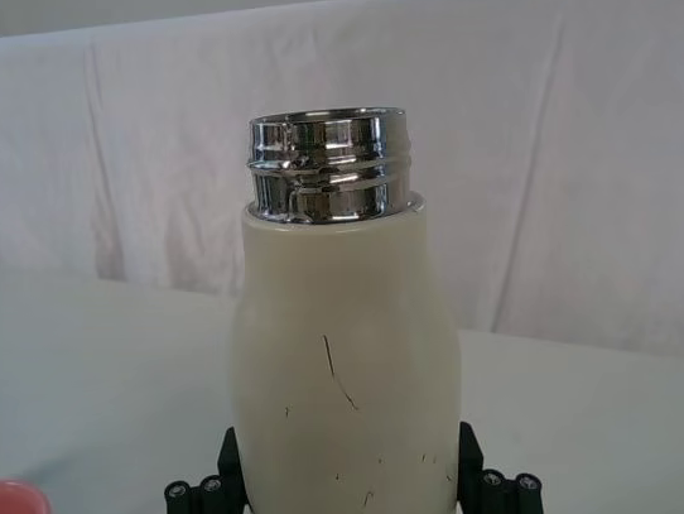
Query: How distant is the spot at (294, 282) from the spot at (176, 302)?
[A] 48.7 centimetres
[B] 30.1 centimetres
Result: A
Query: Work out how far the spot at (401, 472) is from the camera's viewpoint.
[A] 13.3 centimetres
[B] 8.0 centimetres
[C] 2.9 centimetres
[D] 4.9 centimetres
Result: A
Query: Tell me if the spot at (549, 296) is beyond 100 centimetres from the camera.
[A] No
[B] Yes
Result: A
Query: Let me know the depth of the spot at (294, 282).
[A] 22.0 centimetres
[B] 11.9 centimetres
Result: B
